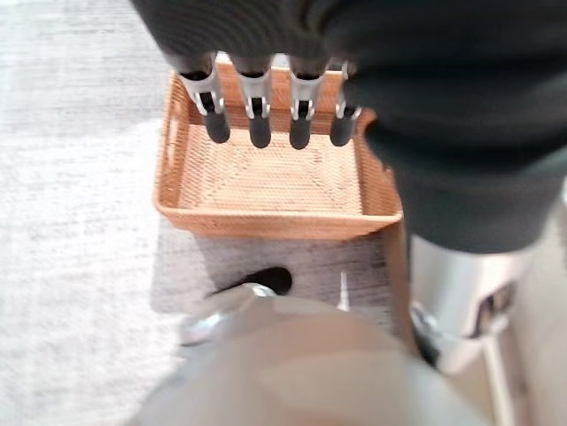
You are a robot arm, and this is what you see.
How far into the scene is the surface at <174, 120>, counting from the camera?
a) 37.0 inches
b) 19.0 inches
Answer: b
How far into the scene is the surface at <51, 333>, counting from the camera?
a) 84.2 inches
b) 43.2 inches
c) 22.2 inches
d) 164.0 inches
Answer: c
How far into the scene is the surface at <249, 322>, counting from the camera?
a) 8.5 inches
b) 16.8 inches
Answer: a
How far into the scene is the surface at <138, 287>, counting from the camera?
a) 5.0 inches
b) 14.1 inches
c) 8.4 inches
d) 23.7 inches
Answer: d
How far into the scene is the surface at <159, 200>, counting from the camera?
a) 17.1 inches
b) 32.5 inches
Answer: a
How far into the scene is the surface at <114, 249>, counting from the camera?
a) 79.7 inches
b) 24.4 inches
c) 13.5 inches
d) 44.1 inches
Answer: b
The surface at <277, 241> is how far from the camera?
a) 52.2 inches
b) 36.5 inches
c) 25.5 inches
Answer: c
